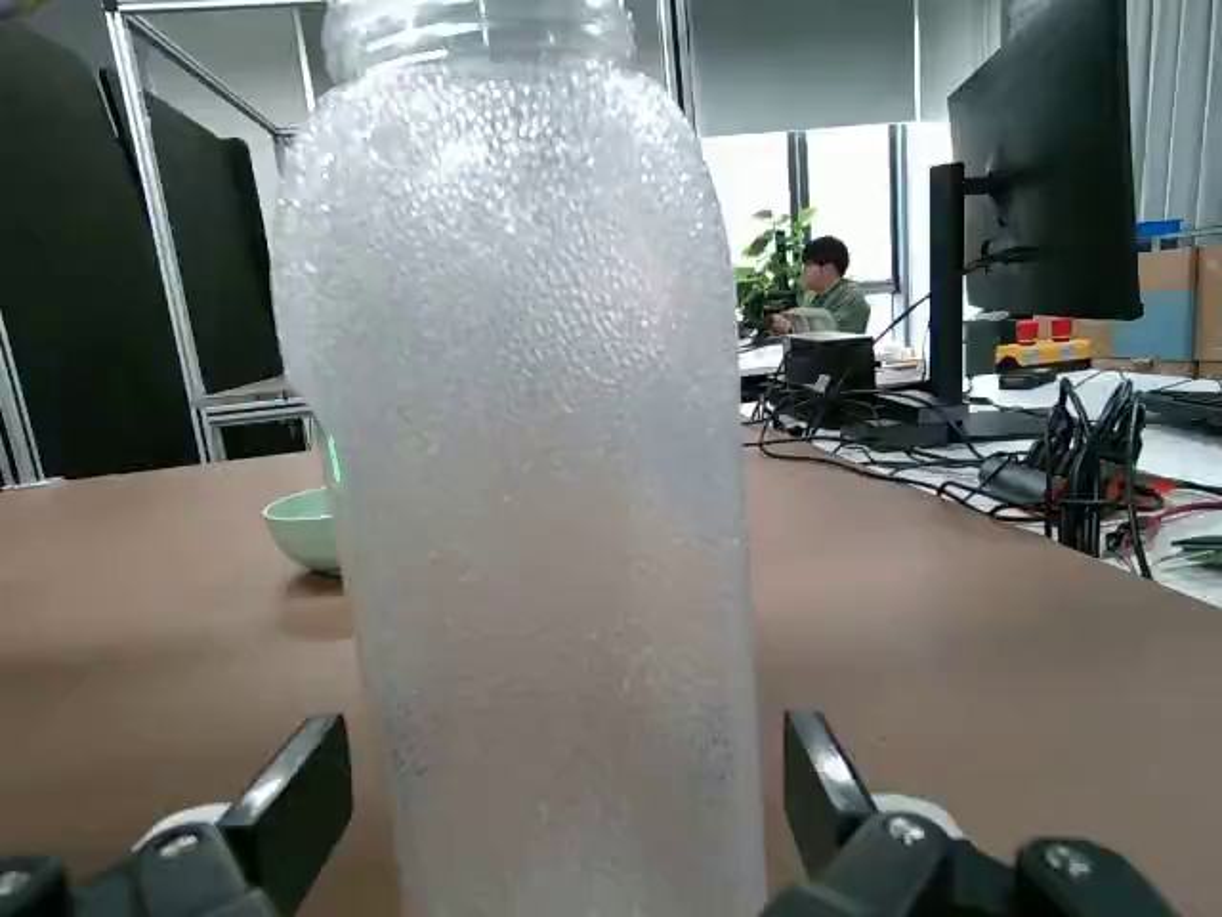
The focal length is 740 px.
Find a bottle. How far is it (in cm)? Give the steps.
Location: (537, 480)
Edge pixels: (342, 471), (740, 445)
Apparent size = √((740 − 342)² + (471 − 445)²) = 399 px
Physical size ≈ 7.0 cm
Distance = focal length × physical size ÷ apparent size = 740 × 7.0 ÷ 399 = 13.0 cm
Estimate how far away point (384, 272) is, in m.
0.113
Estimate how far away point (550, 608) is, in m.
0.123
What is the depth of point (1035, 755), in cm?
29.2
